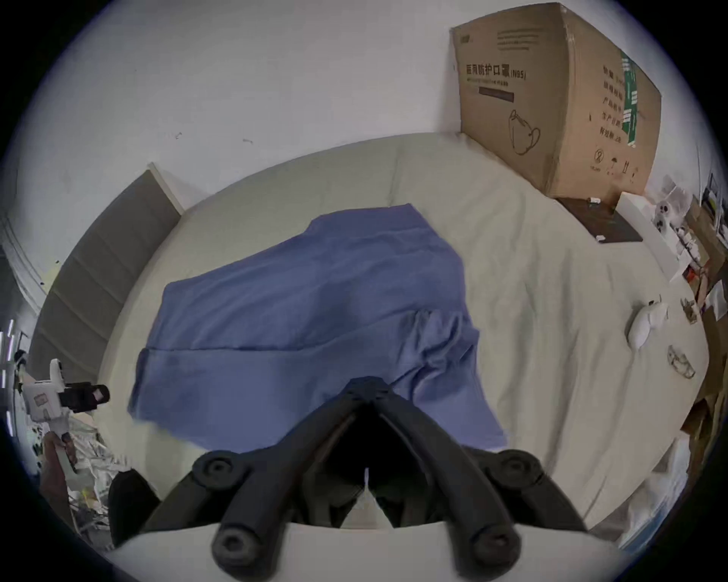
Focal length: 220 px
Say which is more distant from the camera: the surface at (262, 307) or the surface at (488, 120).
I'd go with the surface at (488, 120).
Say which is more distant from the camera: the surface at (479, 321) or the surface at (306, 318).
I'd go with the surface at (306, 318).
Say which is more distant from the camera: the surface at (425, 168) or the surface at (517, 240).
I'd go with the surface at (425, 168).
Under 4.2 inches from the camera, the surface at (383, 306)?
nope
